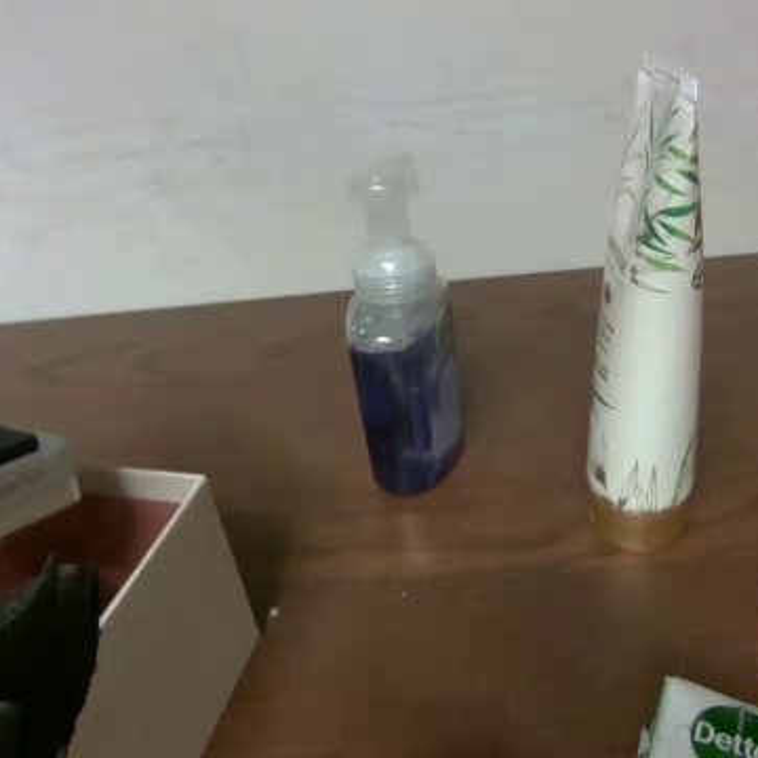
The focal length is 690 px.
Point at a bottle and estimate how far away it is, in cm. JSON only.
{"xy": [401, 327], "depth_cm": 32.6}
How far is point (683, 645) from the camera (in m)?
0.276
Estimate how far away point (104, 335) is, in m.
0.584
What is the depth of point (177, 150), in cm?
53.7
